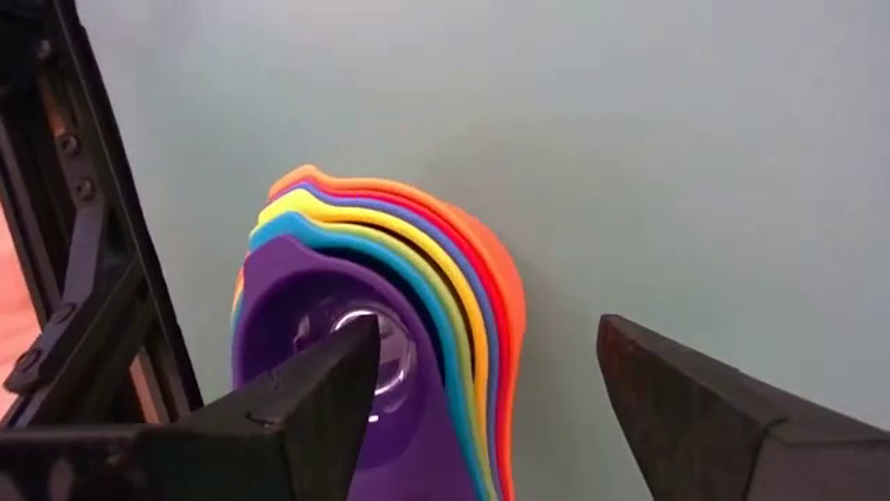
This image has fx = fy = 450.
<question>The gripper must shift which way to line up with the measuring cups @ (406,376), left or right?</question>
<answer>left</answer>
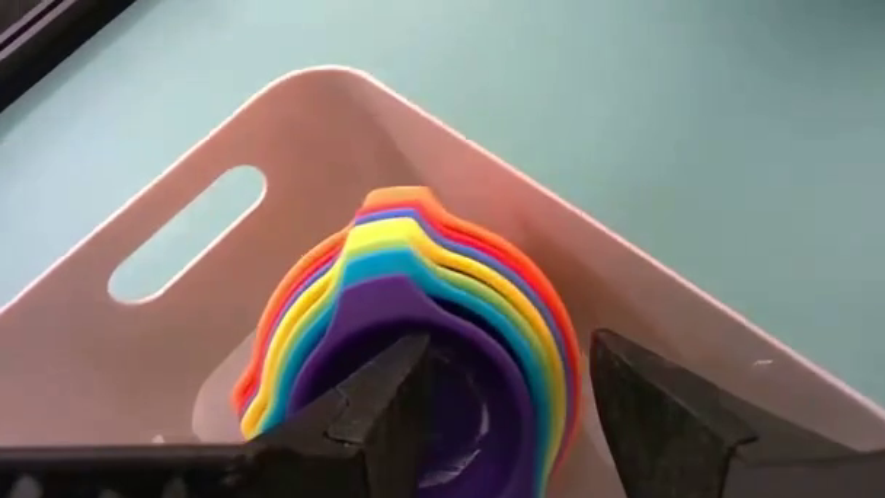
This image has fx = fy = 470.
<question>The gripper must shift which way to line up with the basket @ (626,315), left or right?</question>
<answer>right</answer>
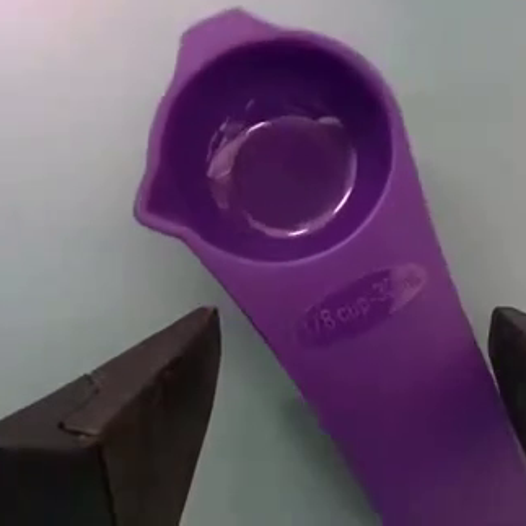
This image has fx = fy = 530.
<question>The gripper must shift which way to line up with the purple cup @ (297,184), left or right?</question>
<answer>left</answer>
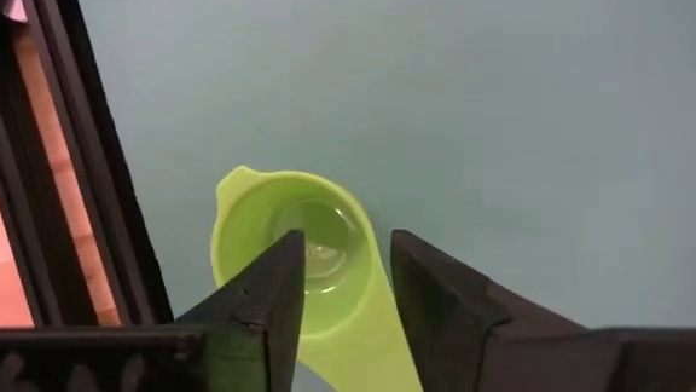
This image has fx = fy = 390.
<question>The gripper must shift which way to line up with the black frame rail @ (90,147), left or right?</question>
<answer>left</answer>
